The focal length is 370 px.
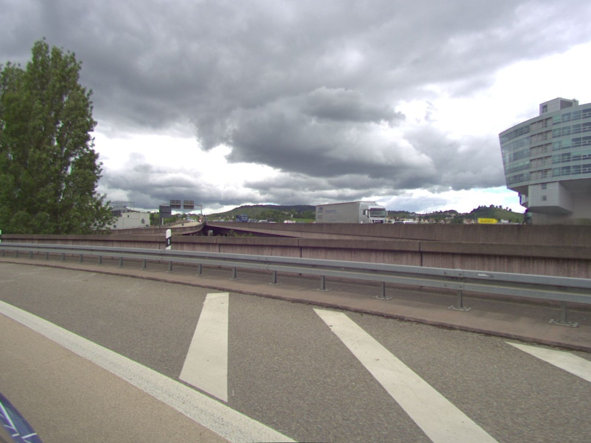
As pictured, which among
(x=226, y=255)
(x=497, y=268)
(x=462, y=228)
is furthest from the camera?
(x=462, y=228)

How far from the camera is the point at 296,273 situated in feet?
24.0

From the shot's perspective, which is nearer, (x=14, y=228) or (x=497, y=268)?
(x=497, y=268)

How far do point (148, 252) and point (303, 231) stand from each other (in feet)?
95.9

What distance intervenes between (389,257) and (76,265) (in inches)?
454

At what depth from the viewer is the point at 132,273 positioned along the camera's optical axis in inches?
420

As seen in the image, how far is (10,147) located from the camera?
116 feet

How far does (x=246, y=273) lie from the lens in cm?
1008

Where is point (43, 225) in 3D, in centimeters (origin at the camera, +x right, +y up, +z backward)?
(-2003, -33, -2904)

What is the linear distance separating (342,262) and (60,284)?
7594 millimetres

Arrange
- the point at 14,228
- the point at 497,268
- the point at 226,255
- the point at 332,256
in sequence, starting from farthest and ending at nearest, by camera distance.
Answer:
the point at 14,228, the point at 226,255, the point at 332,256, the point at 497,268

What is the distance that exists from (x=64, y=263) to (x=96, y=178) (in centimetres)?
2274

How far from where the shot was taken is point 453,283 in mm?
5501

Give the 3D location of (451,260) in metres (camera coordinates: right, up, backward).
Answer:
(2.86, -0.69, -6.77)

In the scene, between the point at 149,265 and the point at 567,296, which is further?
the point at 149,265

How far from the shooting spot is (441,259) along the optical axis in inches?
272

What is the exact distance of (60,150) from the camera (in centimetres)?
3133

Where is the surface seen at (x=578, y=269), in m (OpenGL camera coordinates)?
(4.28, -0.71, -5.61)

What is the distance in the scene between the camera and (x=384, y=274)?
627 centimetres

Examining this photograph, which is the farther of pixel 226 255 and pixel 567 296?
pixel 226 255

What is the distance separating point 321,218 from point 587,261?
50.1 m

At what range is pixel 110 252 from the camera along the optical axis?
11793 millimetres

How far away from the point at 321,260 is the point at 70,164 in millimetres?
32176
